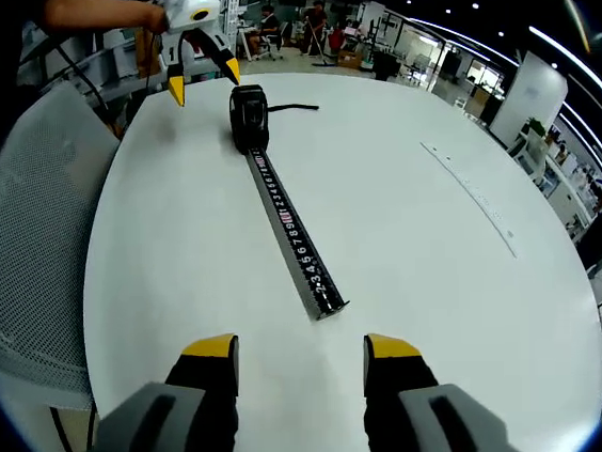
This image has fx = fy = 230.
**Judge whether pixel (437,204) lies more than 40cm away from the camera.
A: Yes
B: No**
B

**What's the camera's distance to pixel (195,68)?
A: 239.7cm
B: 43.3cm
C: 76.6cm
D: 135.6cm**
C

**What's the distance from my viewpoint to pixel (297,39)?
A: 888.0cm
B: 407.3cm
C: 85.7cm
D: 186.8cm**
B

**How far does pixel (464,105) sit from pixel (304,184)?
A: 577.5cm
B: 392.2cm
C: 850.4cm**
A

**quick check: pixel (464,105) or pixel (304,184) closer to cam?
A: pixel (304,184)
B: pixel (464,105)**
A

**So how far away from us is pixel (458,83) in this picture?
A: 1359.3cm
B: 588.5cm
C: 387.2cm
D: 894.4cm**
C

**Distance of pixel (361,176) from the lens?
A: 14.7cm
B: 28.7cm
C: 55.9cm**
B

